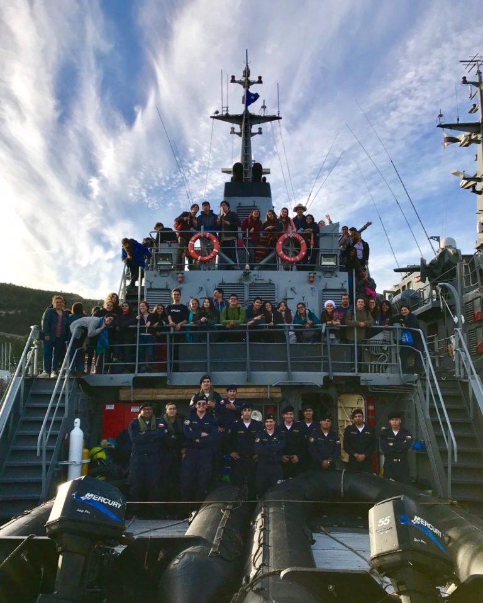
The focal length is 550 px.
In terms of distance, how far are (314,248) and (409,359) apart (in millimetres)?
2790

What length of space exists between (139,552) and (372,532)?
198cm

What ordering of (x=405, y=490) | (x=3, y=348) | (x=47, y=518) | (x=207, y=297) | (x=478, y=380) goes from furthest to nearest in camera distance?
(x=3, y=348) → (x=207, y=297) → (x=478, y=380) → (x=405, y=490) → (x=47, y=518)

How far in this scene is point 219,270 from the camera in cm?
1082

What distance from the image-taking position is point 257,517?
5.81 m

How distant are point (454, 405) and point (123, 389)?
5173 millimetres

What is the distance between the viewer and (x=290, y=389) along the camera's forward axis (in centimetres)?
896

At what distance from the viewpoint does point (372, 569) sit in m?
3.78

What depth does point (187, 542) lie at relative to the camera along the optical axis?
15.5 feet

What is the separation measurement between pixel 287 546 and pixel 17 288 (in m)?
79.3

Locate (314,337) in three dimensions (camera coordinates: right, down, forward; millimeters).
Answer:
(1272, 617, 9500)

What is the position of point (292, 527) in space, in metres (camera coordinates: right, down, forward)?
(0.50, 2.23, 5.42)

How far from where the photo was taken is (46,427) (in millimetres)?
7723

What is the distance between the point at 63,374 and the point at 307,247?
5578 mm

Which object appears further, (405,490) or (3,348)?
(3,348)

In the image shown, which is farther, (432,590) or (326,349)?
(326,349)

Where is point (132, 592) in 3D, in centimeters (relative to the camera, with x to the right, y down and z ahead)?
(-88, 235, 442)

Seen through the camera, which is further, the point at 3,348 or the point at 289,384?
the point at 3,348

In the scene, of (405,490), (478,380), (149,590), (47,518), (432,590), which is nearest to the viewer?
(432,590)

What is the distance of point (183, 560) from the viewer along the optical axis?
4.41 metres

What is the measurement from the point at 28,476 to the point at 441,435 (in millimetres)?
5712

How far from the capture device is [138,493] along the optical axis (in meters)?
7.07

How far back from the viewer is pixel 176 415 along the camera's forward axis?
746 cm
